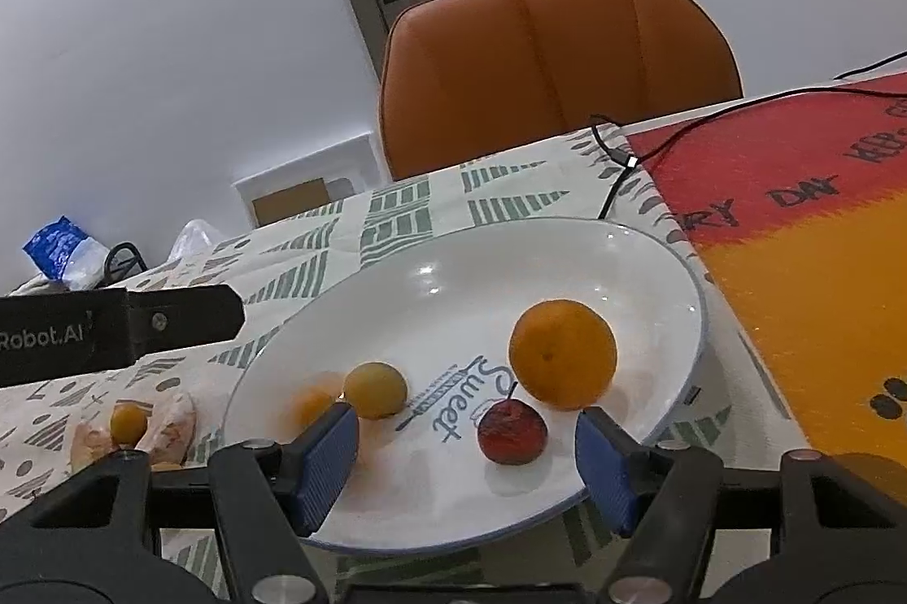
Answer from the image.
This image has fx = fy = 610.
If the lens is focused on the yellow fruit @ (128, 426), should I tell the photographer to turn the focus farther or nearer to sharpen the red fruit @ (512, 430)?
Nearer
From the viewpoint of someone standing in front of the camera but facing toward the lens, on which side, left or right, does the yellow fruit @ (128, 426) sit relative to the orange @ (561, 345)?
Right
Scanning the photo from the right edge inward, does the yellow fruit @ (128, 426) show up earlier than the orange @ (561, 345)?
No
